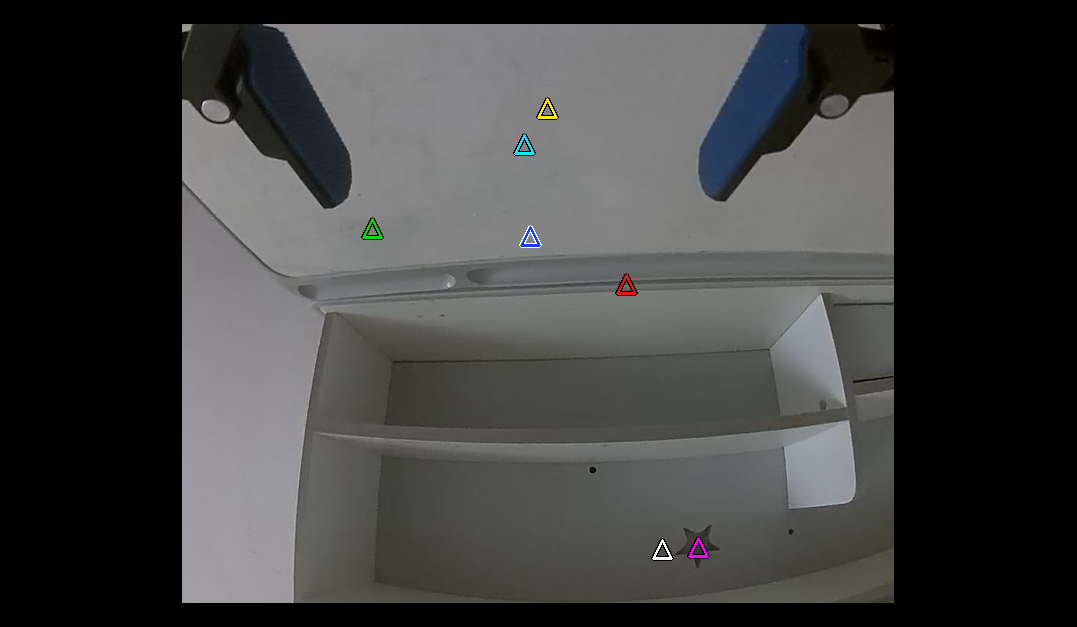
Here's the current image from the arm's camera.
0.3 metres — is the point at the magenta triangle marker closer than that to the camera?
no
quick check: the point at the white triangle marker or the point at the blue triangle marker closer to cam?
the point at the blue triangle marker
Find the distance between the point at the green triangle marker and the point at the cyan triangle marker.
0.144 metres
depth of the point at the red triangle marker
0.378 metres
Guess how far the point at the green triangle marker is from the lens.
0.319 metres
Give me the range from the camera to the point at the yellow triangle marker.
0.229 metres
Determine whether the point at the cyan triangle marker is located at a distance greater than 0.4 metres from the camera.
no
